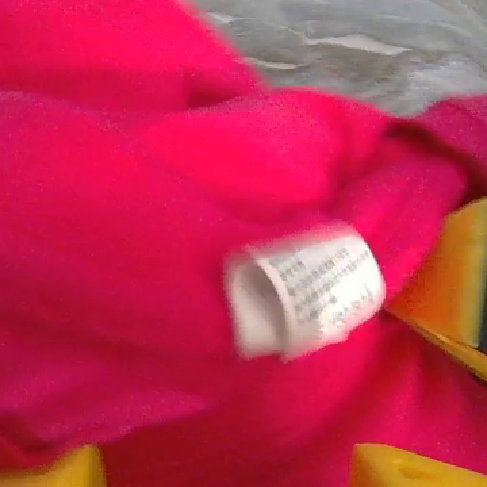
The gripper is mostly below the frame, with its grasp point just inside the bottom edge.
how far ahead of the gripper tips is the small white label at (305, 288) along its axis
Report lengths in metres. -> 0.013
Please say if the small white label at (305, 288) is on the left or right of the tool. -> right
